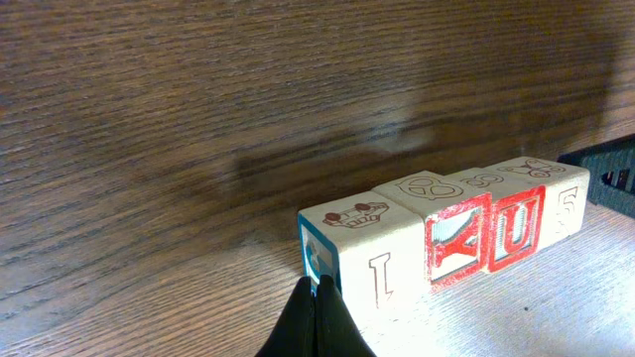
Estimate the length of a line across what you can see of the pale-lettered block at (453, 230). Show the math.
Actual span ~ 4.2 cm
Opposite edges: (420, 173), (477, 271)
Span in the image = sqrt((477 - 420)**2 + (271 - 173)**2) = 113 px
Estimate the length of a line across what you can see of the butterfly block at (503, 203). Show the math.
Actual span ~ 3.7 cm
Opposite edges: (490, 170), (526, 256)
Span in the image = sqrt((526 - 490)**2 + (256 - 170)**2) = 93 px
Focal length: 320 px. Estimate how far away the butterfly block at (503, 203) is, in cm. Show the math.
Distance from the camera = focal length * actual span / span in the image = 320 * 3.7 / 93 = 12.7 cm
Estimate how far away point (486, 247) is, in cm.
11.5
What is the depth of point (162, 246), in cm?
9.8
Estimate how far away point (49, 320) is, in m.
0.089
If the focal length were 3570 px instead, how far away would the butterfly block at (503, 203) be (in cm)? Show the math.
Distance from the camera = focal length * actual span / span in the image = 3570 * 3.7 / 93 = 142.0 cm
